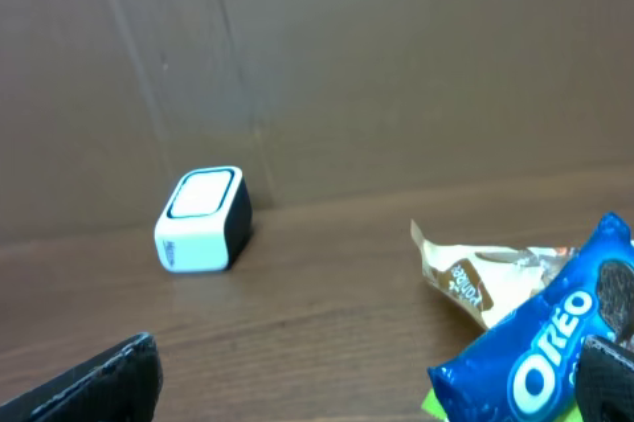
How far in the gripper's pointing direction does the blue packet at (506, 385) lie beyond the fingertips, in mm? Around 75 millimetres forward.
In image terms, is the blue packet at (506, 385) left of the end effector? no
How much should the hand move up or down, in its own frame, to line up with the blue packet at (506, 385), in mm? Move 91 millimetres down.
